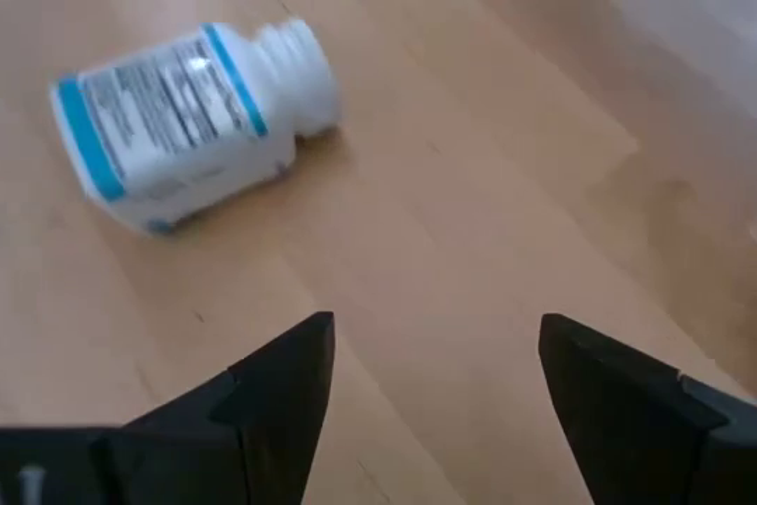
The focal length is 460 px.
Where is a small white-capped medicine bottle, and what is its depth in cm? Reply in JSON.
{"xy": [181, 118], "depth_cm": 13.7}
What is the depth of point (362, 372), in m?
0.15
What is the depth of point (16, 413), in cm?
14.2
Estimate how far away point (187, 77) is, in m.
0.14
